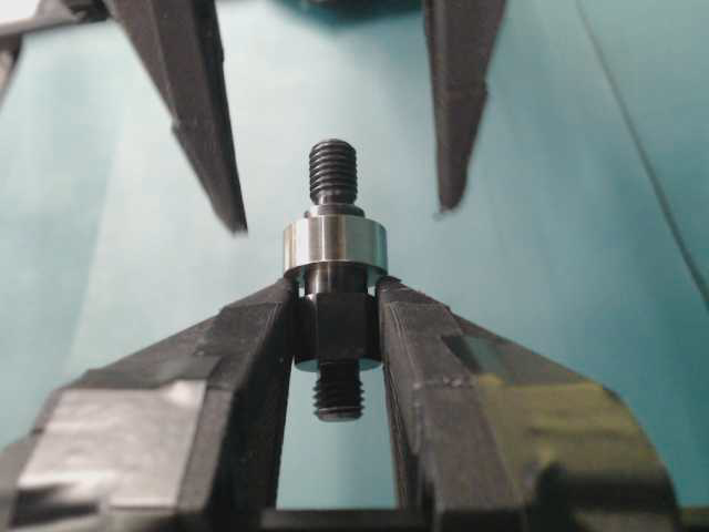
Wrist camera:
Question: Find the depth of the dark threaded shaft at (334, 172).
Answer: Its depth is about 0.166 metres.

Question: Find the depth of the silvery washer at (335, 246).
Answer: Its depth is about 0.160 metres.

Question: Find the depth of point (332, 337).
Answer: Its depth is about 0.156 metres.

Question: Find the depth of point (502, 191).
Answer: Its depth is about 0.423 metres.

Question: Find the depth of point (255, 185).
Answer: Its depth is about 0.456 metres.

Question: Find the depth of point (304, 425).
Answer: Its depth is about 0.351 metres.

